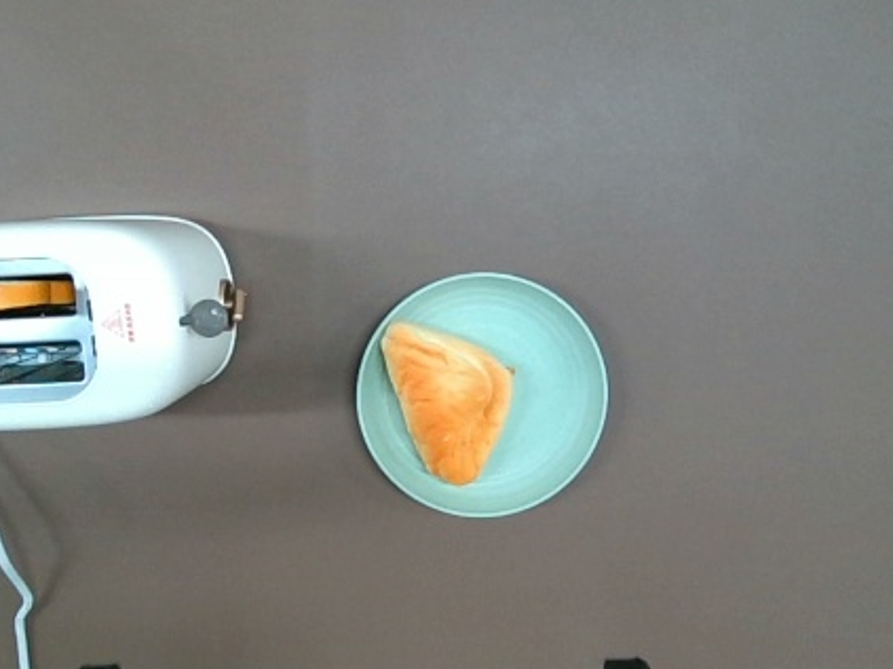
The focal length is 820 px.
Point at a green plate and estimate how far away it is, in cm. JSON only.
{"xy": [509, 315], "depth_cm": 64.8}
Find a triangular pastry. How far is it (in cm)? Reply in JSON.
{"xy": [452, 389], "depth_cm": 61.8}
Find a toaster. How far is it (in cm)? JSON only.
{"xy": [45, 321], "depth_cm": 50.5}
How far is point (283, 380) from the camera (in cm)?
66.8
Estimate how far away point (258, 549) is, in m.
0.694
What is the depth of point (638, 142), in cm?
63.0
